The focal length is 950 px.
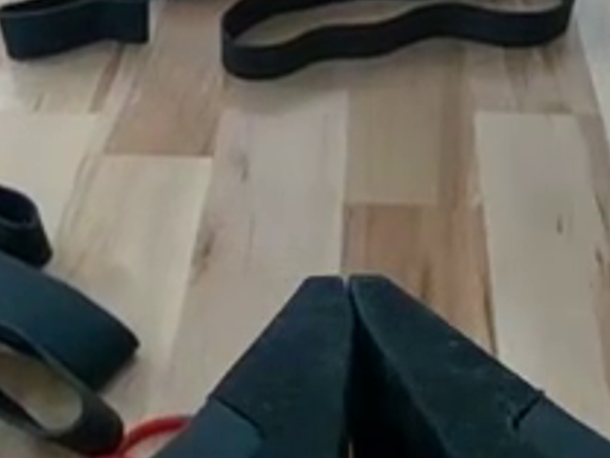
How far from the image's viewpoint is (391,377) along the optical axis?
8.2 cm

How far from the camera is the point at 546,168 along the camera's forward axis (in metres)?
0.312

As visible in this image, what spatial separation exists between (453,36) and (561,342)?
14.9 centimetres

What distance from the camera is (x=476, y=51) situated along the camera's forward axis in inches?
14.23

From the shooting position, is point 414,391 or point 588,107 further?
point 588,107

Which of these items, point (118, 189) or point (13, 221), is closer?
point (13, 221)

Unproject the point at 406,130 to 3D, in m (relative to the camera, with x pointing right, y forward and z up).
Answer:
(0.034, 0.326, 0.034)

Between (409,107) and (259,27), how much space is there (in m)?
0.074

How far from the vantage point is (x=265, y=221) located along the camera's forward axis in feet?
0.969

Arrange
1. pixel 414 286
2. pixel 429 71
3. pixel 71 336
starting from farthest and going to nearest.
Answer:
pixel 429 71 > pixel 414 286 > pixel 71 336

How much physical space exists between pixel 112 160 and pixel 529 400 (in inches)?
10.14

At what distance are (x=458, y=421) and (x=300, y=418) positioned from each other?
0.012m

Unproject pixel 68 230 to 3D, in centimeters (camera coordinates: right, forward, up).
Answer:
(-7.3, 29.2, 0.0)

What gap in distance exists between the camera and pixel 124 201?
0.302 m

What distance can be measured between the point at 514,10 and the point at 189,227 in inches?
6.75

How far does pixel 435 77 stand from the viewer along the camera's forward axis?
34.9 cm

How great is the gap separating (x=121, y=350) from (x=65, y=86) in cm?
13.3

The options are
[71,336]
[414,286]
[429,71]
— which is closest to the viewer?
[71,336]

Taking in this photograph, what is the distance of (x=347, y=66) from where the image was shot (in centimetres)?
35.4

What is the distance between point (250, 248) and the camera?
0.287 metres

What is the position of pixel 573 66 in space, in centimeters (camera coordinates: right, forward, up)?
(9.9, 35.3, 6.1)

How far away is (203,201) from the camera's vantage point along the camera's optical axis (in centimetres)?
30.2

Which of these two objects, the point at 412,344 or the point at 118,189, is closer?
the point at 412,344
